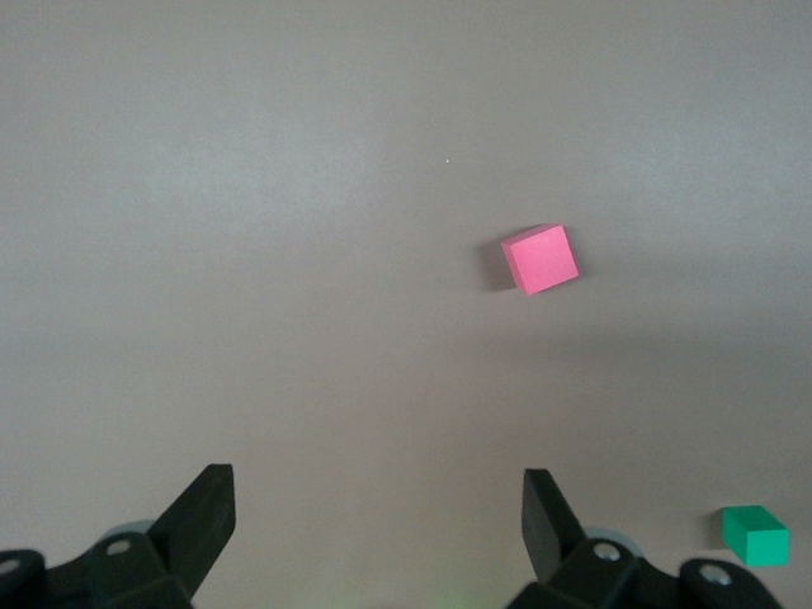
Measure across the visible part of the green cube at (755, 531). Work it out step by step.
Real size ≈ 7.3 cm
Edges: (755, 505), (755, 566)
Apparent size = 566 − 505 = 61 px
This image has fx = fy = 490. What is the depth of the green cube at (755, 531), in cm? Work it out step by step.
Distance = focal length × real size / apparent size = 490 × 7.3 / 61 = 58.6 cm
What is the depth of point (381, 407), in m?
0.630
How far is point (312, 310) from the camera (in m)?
0.607
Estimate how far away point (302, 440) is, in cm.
64.2
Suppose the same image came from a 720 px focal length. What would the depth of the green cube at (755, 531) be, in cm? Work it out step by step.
Distance = focal length × real size / apparent size = 720 × 7.3 / 61 = 86.2 cm
